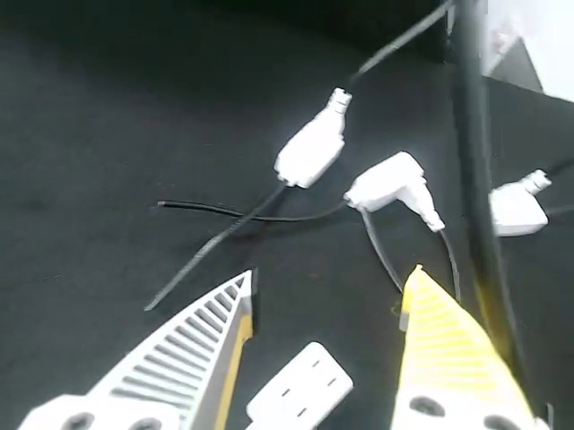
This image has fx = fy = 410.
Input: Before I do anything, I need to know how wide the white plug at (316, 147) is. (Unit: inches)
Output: roughly 1.3 inches
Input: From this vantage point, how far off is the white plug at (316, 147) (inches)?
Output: roughly 11.5 inches
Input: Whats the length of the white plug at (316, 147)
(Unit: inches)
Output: roughly 2.6 inches
